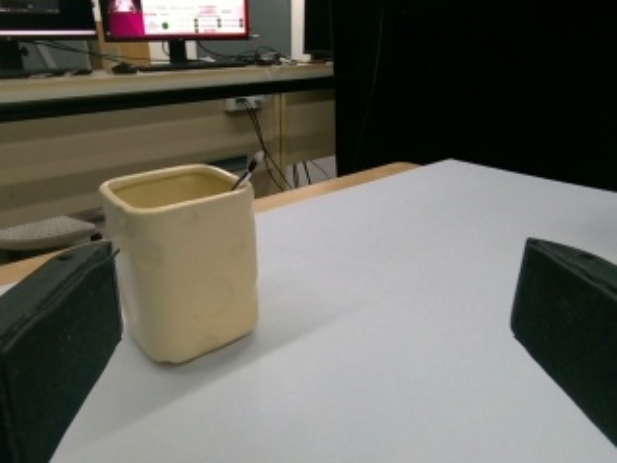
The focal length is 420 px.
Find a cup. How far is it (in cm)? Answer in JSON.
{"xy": [182, 261], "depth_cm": 24.3}
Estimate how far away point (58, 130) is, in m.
1.297
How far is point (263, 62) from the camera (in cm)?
174.0
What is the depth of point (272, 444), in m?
0.216
